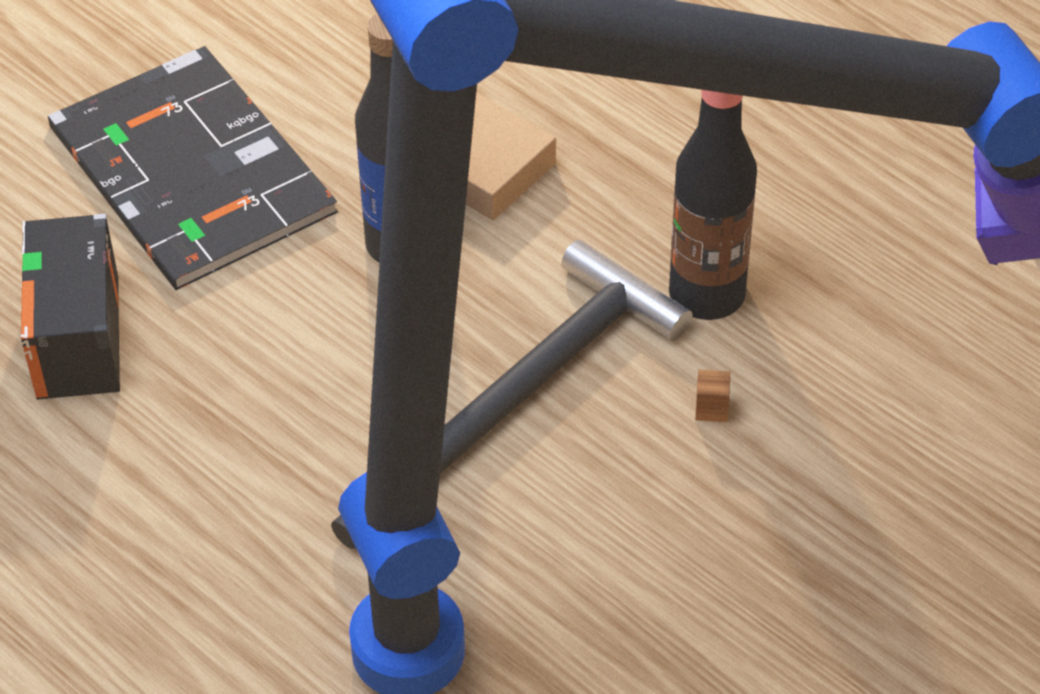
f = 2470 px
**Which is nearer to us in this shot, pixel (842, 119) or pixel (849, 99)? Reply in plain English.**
Should be pixel (849, 99).

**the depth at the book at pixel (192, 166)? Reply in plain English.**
About 199 cm.

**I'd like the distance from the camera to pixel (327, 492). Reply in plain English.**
Pixel (327, 492) sits about 180 cm away.

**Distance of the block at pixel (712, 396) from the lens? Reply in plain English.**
Somewhere near 182 cm.

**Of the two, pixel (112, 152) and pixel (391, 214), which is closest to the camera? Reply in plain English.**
Closer: pixel (391, 214)

